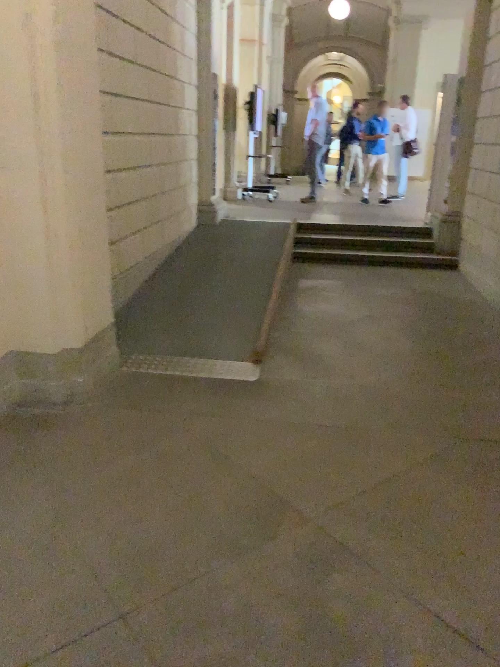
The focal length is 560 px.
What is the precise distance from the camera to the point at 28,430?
2.89 metres

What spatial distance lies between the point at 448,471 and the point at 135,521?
146 centimetres

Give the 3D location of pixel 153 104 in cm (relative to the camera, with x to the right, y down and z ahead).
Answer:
(-85, -198, 495)

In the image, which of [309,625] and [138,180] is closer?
[309,625]

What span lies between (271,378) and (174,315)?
1234 millimetres

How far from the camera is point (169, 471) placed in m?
2.59

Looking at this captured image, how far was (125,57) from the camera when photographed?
4.26 meters

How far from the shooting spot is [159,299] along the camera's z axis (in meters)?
4.78

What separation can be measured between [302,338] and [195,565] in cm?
248

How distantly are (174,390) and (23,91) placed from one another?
1801mm

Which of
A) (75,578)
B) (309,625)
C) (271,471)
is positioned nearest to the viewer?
(309,625)

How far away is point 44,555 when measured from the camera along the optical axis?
2055mm

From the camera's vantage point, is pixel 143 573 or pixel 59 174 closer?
pixel 143 573

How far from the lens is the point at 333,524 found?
227cm

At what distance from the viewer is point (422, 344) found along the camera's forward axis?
168 inches

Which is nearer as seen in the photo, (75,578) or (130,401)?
(75,578)

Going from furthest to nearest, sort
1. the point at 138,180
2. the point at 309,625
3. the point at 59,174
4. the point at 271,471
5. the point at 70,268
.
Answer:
the point at 138,180
the point at 70,268
the point at 59,174
the point at 271,471
the point at 309,625

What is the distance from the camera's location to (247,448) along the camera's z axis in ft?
9.20

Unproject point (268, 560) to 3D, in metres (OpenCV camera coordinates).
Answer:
(0.07, 0.87, 2.06)

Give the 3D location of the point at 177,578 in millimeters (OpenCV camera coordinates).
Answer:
(-254, 892, 1964)

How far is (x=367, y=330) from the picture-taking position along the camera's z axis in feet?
14.8

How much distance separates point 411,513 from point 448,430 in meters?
0.83

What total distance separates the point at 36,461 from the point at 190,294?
2514mm
